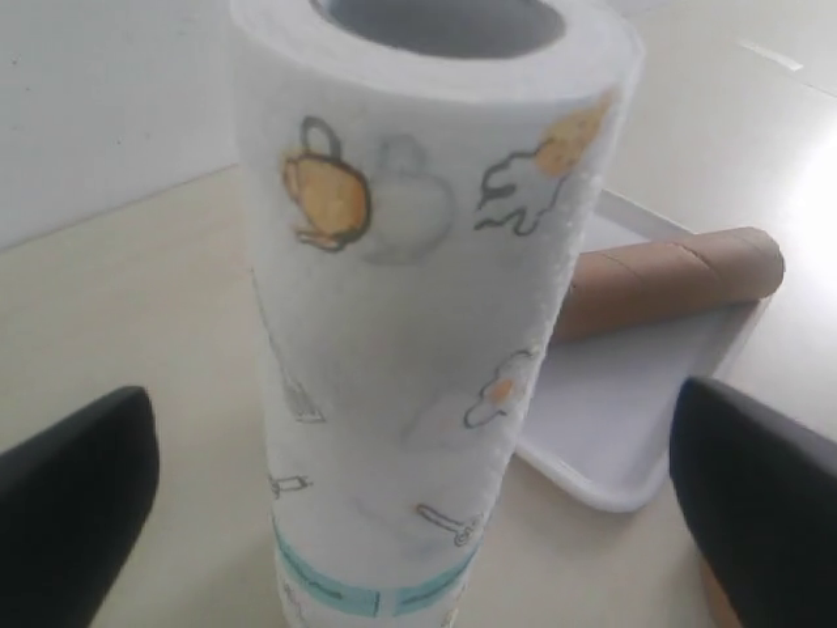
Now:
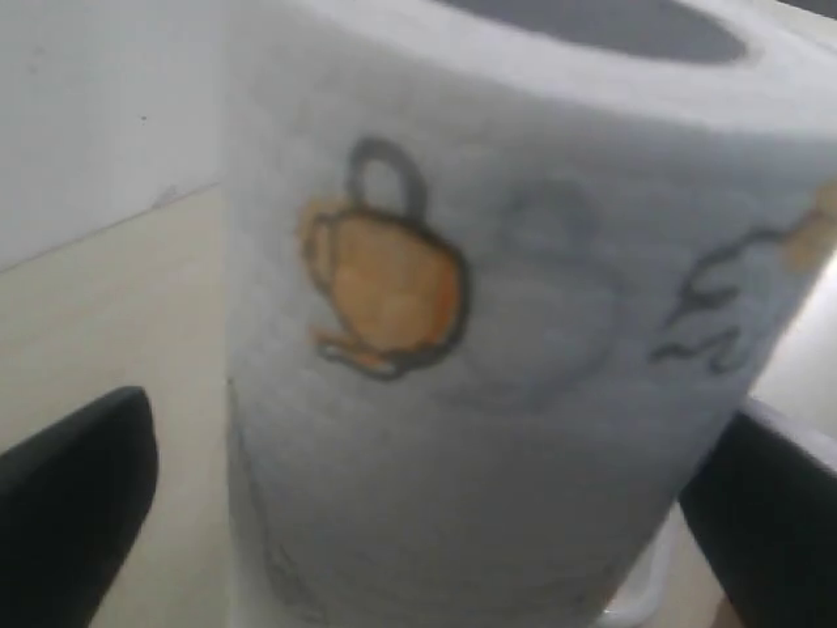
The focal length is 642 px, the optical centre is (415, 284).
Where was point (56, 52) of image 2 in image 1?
[199, 19]
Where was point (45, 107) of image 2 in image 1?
[189, 65]
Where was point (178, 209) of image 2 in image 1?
hidden
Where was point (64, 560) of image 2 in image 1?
on the gripper
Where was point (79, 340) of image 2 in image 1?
[209, 252]
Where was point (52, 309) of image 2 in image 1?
[191, 227]
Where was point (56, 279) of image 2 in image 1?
[195, 205]
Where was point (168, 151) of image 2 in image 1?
hidden
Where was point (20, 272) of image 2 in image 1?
[168, 198]
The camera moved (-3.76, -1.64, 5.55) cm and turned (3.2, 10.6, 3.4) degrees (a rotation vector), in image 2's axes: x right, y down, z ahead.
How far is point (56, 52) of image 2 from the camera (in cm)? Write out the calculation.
Match in image 1: (199, 19)
Lens distortion: small
Corrected for the turn = (199, 19) rotated by (-3.2, -10.6, -3.4) degrees = (47, 57)
Parallax in x = 47 - 56 = -9 px, too small to triangulate
Estimated depth ≈ 33.1 cm
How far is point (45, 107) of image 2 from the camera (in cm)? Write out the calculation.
Match in image 1: (189, 65)
Lens distortion: small
Corrected for the turn = (189, 65) rotated by (-3.2, -10.6, -3.4) degrees = (37, 105)
Parallax in x = 37 - 45 = -8 px, too small to triangulate
Estimated depth ≈ 34.0 cm
